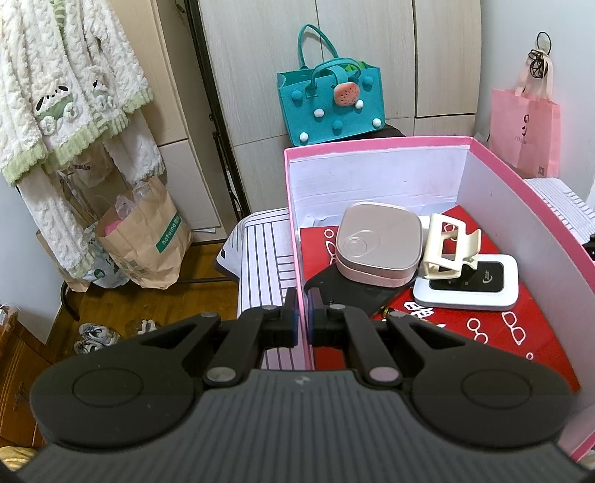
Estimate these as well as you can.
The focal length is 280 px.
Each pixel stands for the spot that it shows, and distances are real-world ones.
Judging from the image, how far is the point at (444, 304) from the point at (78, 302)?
159.9 centimetres
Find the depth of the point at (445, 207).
30.1 centimetres
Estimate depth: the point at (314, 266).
26.0 centimetres
